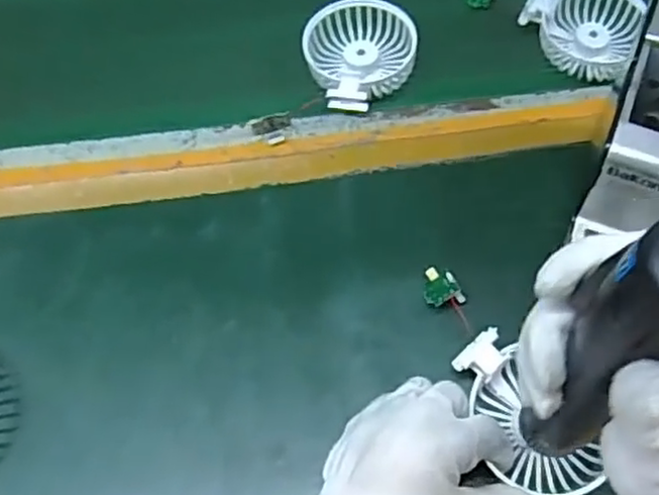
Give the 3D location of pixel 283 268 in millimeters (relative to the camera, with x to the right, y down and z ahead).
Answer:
(-31, 14, 480)

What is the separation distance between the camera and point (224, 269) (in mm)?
485

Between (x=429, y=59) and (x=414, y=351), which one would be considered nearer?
(x=414, y=351)

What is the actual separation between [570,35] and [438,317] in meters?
0.267

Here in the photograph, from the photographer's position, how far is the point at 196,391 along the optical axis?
0.456 m

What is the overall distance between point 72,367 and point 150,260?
0.275 ft

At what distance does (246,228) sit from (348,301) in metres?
0.093

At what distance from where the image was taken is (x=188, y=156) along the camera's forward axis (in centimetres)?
52.1

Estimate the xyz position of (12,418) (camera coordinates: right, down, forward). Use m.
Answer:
(-0.198, 0.107, 0.463)

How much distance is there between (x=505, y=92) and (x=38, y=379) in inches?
15.36

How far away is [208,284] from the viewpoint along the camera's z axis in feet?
1.576

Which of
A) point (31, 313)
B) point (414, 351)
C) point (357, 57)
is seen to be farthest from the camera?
point (357, 57)

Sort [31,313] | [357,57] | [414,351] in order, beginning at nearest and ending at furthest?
[414,351] < [31,313] < [357,57]

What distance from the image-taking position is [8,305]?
0.490 metres

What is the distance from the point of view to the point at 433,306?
441 mm

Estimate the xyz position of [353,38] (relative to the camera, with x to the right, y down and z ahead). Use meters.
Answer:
(0.021, -0.169, 0.545)

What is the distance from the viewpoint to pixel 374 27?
543 millimetres

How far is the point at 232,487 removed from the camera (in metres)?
0.423

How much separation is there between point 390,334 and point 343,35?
0.823ft

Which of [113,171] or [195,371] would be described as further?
[113,171]

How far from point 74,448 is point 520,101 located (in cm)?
39.4

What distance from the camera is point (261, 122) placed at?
1.695ft
